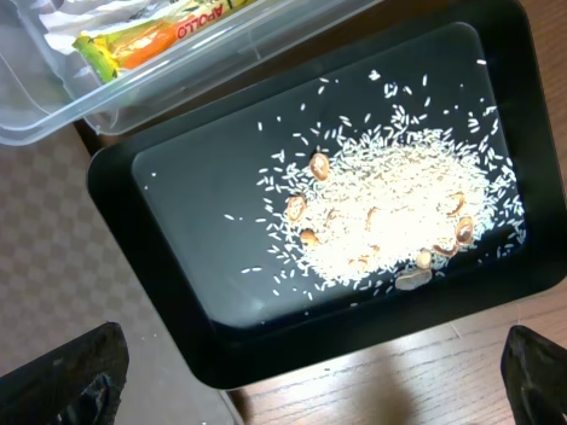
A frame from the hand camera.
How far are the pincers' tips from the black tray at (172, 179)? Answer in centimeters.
21.4 cm
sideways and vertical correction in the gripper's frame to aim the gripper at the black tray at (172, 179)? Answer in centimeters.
9.8 cm left, 2.0 cm down
